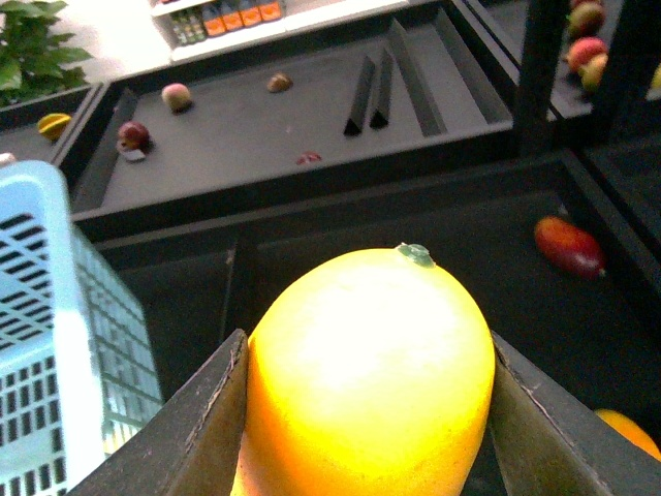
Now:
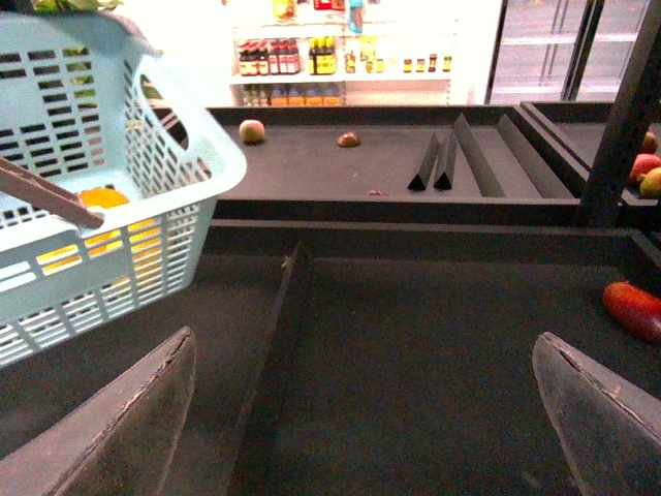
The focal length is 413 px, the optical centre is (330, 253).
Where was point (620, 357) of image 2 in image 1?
[550, 298]
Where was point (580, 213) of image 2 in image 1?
[514, 137]
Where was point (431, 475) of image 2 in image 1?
hidden
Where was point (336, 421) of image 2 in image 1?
hidden
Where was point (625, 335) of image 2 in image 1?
[557, 271]
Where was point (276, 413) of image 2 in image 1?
hidden
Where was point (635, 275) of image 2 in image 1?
[568, 199]
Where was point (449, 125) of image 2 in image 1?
[384, 34]
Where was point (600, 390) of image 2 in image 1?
on the gripper
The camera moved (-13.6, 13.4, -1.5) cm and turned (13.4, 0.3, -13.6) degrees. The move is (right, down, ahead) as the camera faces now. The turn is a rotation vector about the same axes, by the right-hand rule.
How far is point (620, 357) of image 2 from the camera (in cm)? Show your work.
Match in image 1: (550, 298)
Lens distortion: small
Corrected for the turn = (550, 298) rotated by (-13.4, -0.3, 13.6) degrees = (533, 454)
Parallax in y = 454 − 357 = 97 px
Pixels from centre = 454 − 253 = 201 px
Depth = (focal length × move down − pixels from centre × move ahead) ÷ parallax = (413 × 13.4 − 201 × (-1.5)) ÷ 97 = (5534.2 − (-301.5)) ÷ 97 = 5835.7 ÷ 97 = 60.2 cm
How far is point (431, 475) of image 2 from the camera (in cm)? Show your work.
Match in image 1: hidden, so can't triangulate
Estimated depth ≈ 46.9 cm
